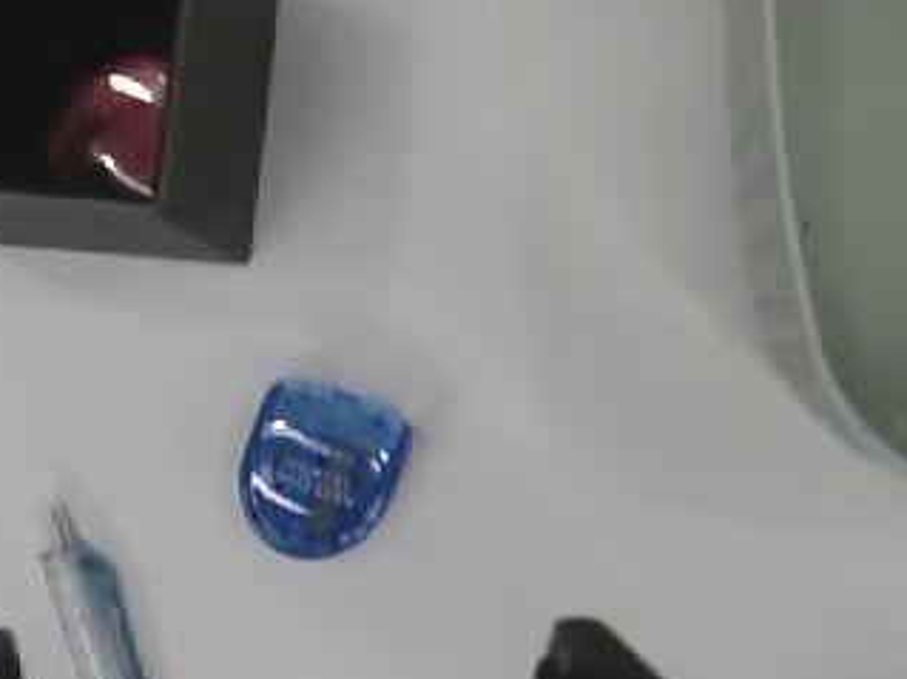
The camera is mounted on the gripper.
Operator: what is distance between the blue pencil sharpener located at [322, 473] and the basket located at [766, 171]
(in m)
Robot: 0.122 meters
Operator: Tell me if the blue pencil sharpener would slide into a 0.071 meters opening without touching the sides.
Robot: yes
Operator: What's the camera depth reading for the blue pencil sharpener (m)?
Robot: 0.324 meters
